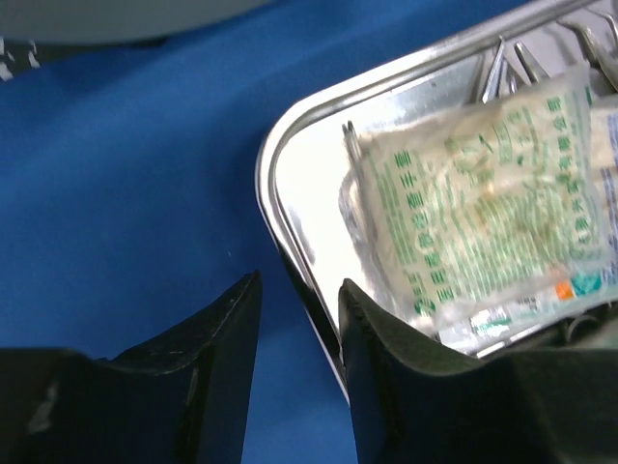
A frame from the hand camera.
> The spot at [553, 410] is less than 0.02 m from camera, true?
No
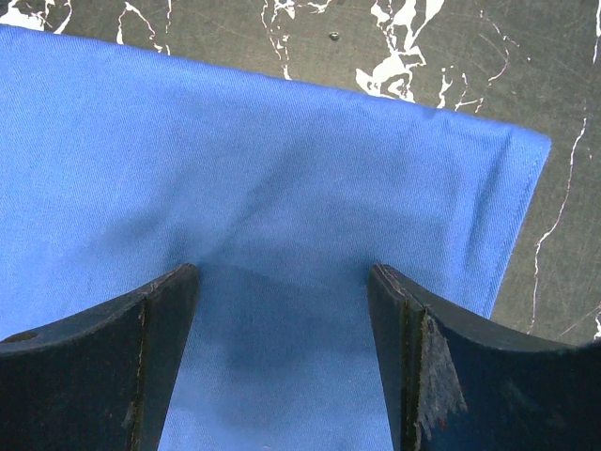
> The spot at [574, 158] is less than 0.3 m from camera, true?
Yes
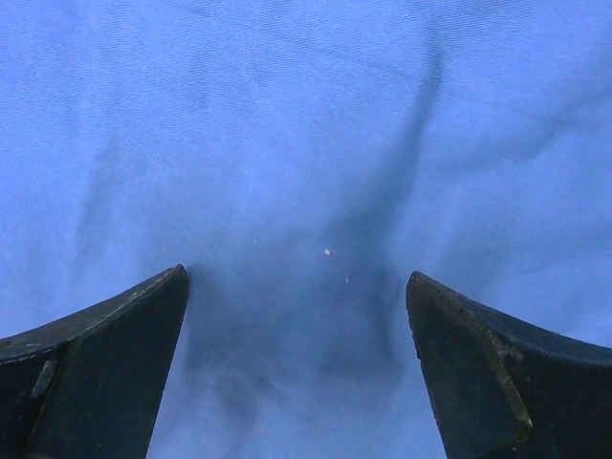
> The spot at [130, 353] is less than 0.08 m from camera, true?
No
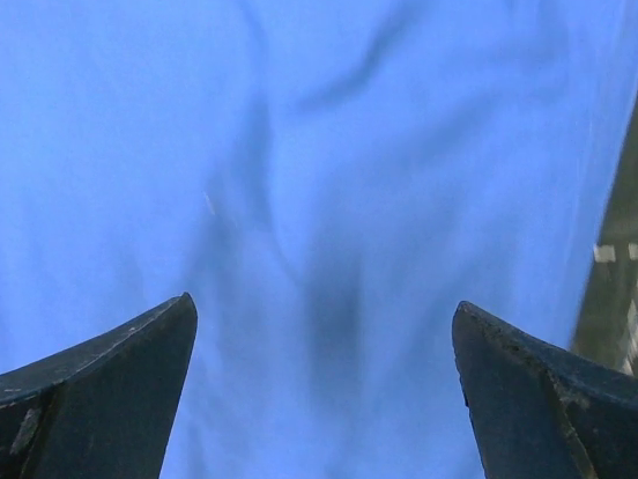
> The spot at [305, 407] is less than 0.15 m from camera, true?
No
